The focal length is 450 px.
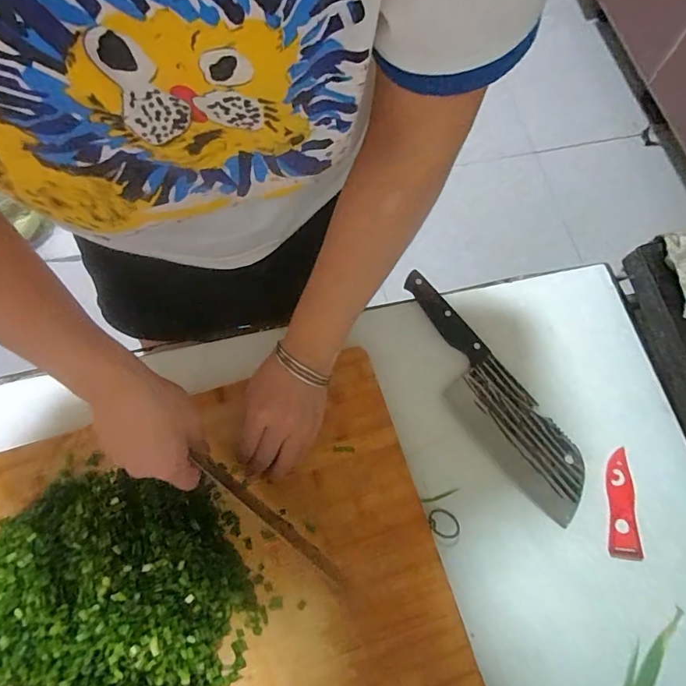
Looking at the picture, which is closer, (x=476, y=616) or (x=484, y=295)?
(x=476, y=616)

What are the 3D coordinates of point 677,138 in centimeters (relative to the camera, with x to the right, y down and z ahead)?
(105.0, -64.1, 143.9)

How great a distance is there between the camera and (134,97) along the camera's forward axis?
0.230 m

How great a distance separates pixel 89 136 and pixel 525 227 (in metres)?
1.356

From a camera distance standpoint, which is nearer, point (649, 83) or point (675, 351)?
point (675, 351)

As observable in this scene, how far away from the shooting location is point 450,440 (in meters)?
0.483

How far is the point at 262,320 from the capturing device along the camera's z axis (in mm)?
540

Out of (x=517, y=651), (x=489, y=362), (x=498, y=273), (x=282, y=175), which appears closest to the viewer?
(x=282, y=175)

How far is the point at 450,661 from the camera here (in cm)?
39.1

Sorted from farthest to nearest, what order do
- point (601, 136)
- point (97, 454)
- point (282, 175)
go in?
point (601, 136), point (97, 454), point (282, 175)

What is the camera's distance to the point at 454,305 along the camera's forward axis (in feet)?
1.756

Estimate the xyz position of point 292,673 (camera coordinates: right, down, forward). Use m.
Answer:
(-0.044, 0.287, 0.388)

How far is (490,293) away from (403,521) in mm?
280

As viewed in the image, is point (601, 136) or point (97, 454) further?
point (601, 136)

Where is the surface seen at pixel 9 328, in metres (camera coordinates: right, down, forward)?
(-0.225, -0.010, 0.303)

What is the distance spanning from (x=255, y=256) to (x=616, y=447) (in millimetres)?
430

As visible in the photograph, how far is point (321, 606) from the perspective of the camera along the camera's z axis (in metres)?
0.406

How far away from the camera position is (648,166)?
1507mm

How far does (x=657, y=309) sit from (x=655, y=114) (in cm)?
140.3

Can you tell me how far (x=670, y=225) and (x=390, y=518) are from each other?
142.6cm

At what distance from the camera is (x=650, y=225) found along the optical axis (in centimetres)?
139.1

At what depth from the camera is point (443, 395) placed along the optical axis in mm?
499

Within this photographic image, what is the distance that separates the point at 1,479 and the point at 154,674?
243 millimetres
